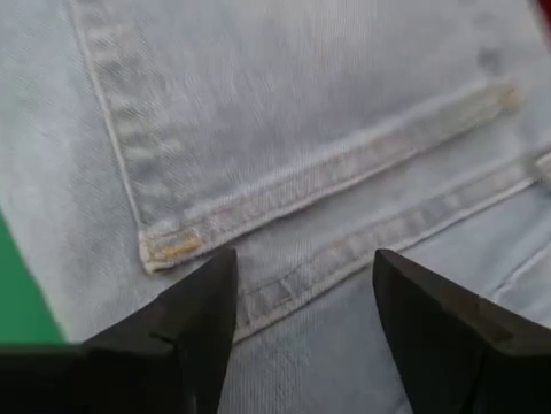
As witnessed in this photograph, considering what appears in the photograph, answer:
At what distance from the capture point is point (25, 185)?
0.356ft

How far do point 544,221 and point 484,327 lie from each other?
0.097 meters

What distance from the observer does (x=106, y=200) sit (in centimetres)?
10.6

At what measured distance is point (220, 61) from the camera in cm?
11.7

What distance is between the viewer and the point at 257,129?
0.384ft

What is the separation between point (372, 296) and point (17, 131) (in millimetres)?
119

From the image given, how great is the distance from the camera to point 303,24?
0.408ft

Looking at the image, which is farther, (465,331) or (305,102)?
(305,102)

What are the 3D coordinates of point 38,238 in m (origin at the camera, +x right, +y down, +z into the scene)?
(-0.069, 0.009, 0.107)

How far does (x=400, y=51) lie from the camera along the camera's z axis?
13.3 cm

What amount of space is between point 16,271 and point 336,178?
0.389 ft

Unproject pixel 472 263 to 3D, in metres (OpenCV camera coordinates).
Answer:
(0.067, 0.019, 0.126)

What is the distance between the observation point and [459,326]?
0.067 meters

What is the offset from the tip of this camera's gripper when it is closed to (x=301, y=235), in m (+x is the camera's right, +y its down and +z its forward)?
(-0.002, -0.010, 0.008)

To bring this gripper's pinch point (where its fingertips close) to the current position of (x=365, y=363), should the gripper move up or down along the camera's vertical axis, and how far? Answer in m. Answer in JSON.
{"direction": "down", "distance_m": 0.029}

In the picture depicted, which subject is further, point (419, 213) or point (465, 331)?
point (419, 213)

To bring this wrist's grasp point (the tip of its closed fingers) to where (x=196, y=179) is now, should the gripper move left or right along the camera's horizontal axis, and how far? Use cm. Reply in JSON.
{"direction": "left", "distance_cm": 3.3}

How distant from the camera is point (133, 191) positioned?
0.349ft

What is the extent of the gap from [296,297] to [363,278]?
0.023 metres

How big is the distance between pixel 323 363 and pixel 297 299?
0.020 meters

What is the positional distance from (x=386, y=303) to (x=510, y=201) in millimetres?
76

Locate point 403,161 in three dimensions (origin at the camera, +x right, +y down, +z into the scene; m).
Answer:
(0.045, -0.016, 0.131)

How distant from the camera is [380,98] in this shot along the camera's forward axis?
131 millimetres

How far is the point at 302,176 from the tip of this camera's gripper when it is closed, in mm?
30

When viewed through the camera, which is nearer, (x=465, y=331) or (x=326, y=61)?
(x=465, y=331)
